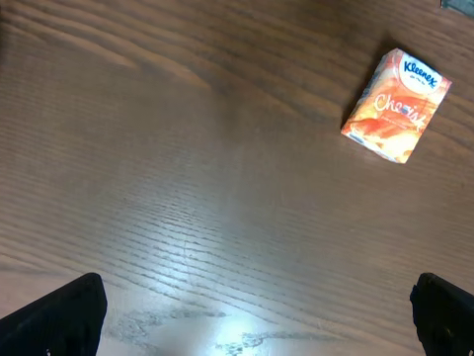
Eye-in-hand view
In this image, the depth of the counter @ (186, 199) is roughly 26.6 centimetres.
The real width of the orange tissue pack is roughly 5.4 centimetres.
